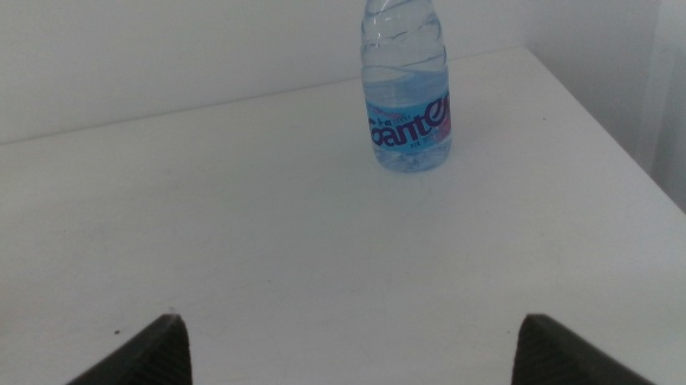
1. Is the bottle leftward or rightward of the gripper?
Right.
2. For alignment with the bottle, how much vertical motion in the tool frame does the gripper need?
Up 4.5 cm.
3. What depth does the camera see the bottle at?
37.4 cm.
